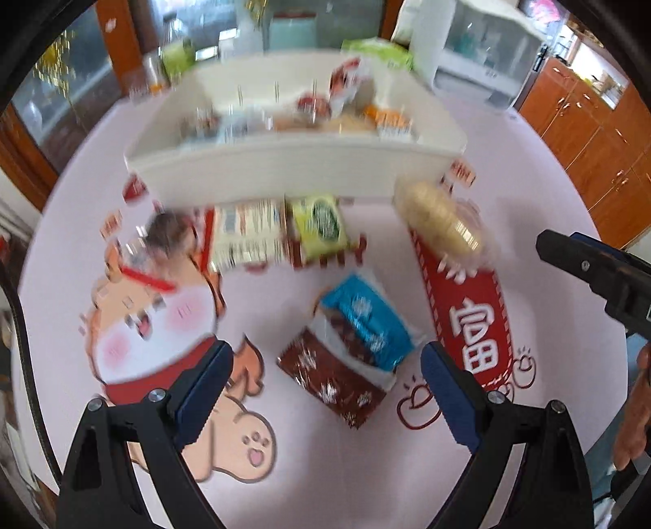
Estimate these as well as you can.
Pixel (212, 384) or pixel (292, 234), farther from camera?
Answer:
pixel (292, 234)
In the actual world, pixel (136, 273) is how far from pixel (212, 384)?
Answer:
20 centimeters
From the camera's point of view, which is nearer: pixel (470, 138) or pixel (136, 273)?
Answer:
pixel (136, 273)
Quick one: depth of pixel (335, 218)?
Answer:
22 centimeters
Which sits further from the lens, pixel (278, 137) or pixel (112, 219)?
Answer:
pixel (112, 219)
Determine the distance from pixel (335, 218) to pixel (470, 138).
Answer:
32 centimeters
